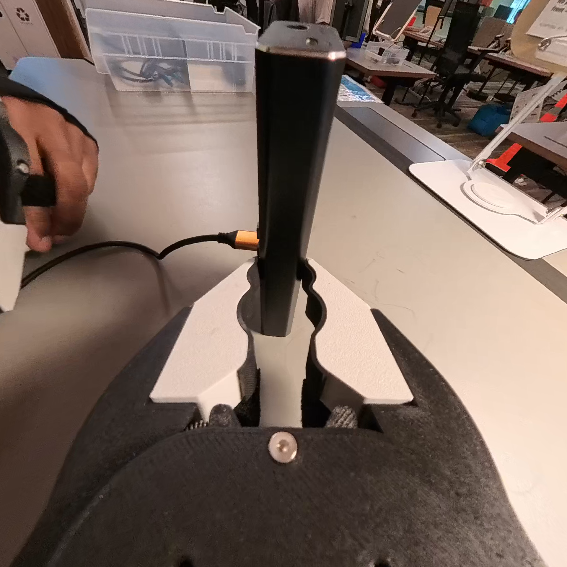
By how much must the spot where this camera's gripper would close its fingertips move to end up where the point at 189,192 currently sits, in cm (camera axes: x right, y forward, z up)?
(-11.3, 13.5, 9.6)

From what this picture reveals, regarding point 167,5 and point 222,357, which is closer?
point 222,357

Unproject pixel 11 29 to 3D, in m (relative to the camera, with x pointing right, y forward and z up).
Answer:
(-2.637, 2.310, 2.465)

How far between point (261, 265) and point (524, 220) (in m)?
0.428

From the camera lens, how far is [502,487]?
0.162 feet

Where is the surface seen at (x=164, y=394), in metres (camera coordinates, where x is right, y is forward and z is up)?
(-0.032, 0.064, -0.030)

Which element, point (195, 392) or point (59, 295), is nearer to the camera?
point (195, 392)

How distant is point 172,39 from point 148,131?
19.3cm

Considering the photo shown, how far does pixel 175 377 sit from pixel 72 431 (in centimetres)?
13.1

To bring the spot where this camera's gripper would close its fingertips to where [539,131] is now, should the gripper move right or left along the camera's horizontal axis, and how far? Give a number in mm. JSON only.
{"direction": "right", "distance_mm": 1353}

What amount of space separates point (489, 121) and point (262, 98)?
181.94 inches

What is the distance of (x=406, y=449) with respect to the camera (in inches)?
2.01

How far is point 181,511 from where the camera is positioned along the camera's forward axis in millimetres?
42

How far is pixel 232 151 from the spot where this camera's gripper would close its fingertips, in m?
0.291

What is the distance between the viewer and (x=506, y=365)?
20.3 centimetres

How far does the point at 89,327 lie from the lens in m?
0.176

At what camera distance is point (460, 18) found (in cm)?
269.3

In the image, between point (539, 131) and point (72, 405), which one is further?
point (539, 131)

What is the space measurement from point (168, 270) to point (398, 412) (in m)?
0.210

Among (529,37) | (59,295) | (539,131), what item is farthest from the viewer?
(539,131)

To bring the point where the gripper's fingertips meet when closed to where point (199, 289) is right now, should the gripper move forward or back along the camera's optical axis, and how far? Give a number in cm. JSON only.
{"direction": "forward", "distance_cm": 5.5}

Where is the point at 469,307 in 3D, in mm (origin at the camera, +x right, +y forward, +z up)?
(185, 237, -24)

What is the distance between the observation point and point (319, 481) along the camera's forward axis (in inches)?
1.81

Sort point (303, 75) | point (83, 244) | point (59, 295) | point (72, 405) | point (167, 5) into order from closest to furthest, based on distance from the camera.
point (303, 75) → point (72, 405) → point (59, 295) → point (83, 244) → point (167, 5)

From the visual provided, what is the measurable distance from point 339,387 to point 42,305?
231 mm

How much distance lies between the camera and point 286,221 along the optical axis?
0.335ft

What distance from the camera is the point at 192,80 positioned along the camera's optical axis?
47.1 cm
